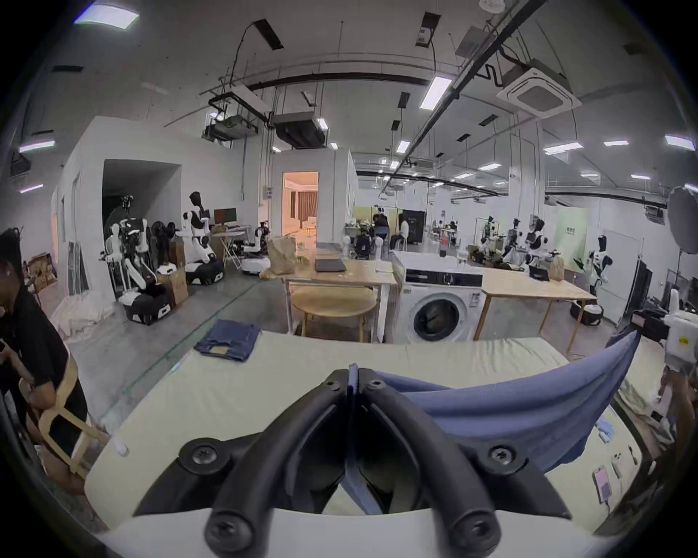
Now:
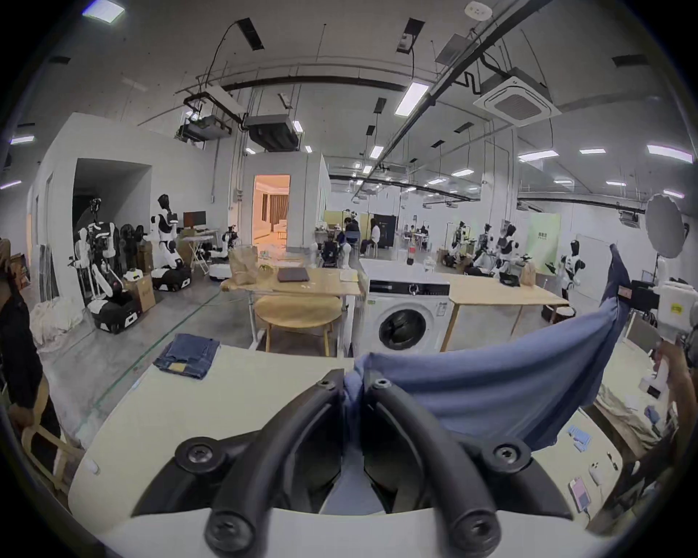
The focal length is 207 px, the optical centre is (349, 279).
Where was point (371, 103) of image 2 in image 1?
[395, 98]
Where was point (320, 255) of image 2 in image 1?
[353, 248]
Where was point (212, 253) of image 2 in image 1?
[244, 248]
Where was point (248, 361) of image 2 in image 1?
[291, 345]
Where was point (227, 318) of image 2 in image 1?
[261, 310]
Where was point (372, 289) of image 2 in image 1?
[408, 278]
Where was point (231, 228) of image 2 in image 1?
[263, 223]
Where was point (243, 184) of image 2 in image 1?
[272, 181]
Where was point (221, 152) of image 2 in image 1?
[249, 150]
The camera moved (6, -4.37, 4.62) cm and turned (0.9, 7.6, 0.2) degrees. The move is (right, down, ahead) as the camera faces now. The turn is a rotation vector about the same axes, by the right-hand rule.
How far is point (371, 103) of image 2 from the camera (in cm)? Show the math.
In image 1: (395, 98)
Lens distortion: too large to triangulate
Estimated depth ≈ 505.2 cm
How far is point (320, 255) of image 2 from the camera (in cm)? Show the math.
In image 1: (353, 248)
Lens distortion: small
Corrected for the turn = (353, 248) rotated by (-0.9, -7.6, -0.2) degrees = (325, 251)
Parallax in x = 325 − 320 = 5 px, too small to triangulate
Estimated depth ≈ 272.9 cm
